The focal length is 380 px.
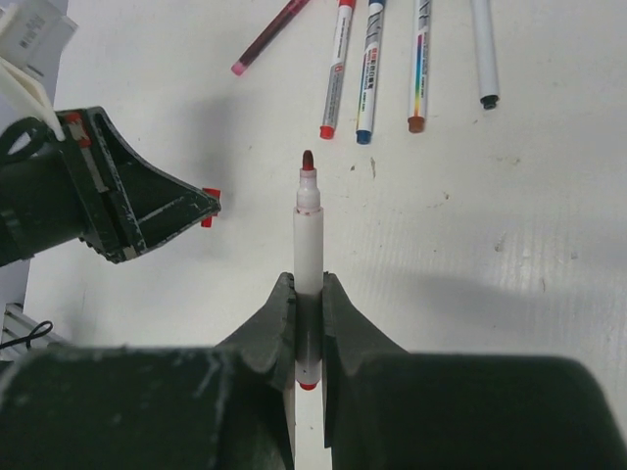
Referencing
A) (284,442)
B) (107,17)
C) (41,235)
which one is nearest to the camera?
(284,442)

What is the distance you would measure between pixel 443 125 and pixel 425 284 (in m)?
0.100

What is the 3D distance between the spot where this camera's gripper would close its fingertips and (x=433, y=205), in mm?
123

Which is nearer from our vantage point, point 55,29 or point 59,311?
point 55,29

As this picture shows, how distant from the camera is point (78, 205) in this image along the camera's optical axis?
0.767ft

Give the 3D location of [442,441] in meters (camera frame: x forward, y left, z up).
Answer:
(0.030, -0.010, -0.016)

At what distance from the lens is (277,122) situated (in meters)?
0.323

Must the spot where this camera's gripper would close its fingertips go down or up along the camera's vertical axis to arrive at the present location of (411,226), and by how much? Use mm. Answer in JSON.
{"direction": "up", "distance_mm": 25}

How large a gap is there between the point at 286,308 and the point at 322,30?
274 millimetres

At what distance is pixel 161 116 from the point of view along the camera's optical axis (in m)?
0.431

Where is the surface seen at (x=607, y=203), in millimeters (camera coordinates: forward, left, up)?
(187, -145, 17)

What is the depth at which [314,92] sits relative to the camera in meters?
0.303

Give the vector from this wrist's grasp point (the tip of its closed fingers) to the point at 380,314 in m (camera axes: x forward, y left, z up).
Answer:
(0.103, -0.045, -0.033)

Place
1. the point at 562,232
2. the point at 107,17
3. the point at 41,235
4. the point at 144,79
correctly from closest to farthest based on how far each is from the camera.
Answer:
the point at 562,232 → the point at 41,235 → the point at 144,79 → the point at 107,17

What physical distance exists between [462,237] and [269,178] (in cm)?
16.6

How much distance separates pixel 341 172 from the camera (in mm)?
281

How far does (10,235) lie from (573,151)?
0.312 metres

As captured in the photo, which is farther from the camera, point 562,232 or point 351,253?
point 351,253

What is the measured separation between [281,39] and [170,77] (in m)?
0.164

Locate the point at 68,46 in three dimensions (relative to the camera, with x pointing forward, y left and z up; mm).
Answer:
(615, 403, 312)

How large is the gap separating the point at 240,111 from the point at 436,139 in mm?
192

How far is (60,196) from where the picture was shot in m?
0.227

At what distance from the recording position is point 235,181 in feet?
1.139

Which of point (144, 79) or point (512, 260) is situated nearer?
point (512, 260)

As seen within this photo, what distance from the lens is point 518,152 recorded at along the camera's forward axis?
21.3 centimetres

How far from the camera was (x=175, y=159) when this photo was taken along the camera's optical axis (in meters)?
0.406

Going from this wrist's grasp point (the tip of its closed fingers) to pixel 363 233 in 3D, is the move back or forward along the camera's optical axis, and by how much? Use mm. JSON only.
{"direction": "forward", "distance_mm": 116}
